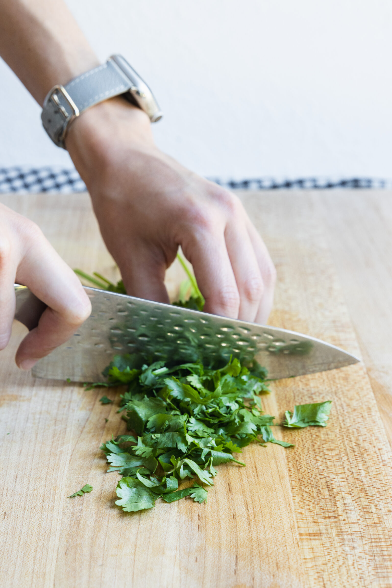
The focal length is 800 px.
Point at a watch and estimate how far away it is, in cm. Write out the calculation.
Pixel: (96, 94)
Endpoints: (42, 114), (143, 81)
Size in pixels = √((143 - 42)² + (114 - 81)²) = 106 px
True size ≈ 6.6 cm
Depth = focal length · true size / size in pixels = 800 · 6.6 / 106 = 49.8 cm
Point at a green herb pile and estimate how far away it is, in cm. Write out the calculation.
Pixel: (187, 418)
Endpoints: (72, 496), (266, 372)
Size in pixels = √((266 - 72)² + (496 - 372)²) = 230 px
True size ≈ 11.8 cm
Depth = focal length · true size / size in pixels = 800 · 11.8 / 230 = 41.0 cm
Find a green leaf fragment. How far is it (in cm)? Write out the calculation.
Pixel: (308, 415)
Endpoints: (283, 422), (330, 410)
Size in pixels = √((330 - 283)² + (422 - 410)²) = 49 px
True size ≈ 2.6 cm
Depth = focal length · true size / size in pixels = 800 · 2.6 / 49 = 42.4 cm
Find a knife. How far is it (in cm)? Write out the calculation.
Pixel: (172, 340)
Endpoints: (15, 317), (358, 359)
Size in pixels = √((358 - 15)² + (359 - 317)²) = 346 px
True size ≈ 19.1 cm
Depth = focal length · true size / size in pixels = 800 · 19.1 / 346 = 44.2 cm
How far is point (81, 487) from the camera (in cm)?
39.2
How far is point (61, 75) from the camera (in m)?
0.496
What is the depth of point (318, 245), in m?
0.583
